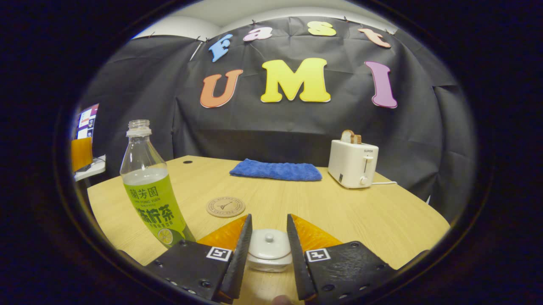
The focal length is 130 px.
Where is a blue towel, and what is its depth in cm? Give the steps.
Pixel: (275, 170)
Edges: (235, 167), (321, 174)
Size in the image = sqrt((321 - 235)^2 + (174 - 167)^2) = 86 px
Actual size ≈ 34.4 cm
Depth = focal length * actual size / size in the image = 130 * 34.4 / 86 = 52.0 cm
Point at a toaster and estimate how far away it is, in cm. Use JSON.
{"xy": [353, 164], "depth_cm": 36.7}
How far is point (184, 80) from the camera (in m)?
0.740
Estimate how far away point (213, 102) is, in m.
0.722
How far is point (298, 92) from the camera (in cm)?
59.4
